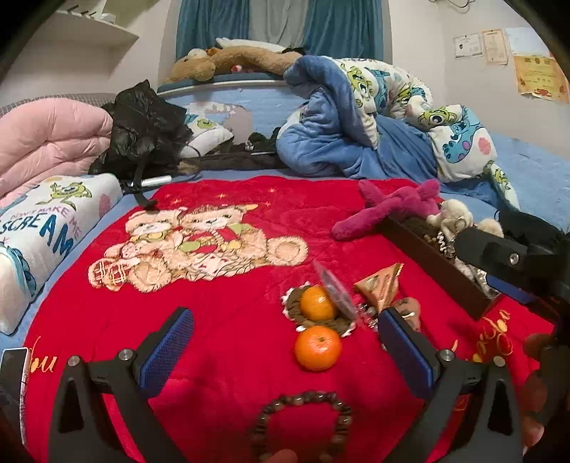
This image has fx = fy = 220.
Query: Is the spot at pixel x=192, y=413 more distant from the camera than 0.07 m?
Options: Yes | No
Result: Yes
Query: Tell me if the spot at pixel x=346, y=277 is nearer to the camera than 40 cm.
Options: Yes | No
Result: Yes
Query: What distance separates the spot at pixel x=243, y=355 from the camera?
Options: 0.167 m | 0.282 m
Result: 0.167 m
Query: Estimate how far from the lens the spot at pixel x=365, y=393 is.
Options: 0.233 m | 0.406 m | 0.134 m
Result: 0.134 m
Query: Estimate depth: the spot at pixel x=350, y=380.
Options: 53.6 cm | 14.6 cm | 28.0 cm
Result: 14.6 cm
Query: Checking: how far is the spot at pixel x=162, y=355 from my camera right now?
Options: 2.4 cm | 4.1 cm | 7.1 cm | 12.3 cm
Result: 7.1 cm
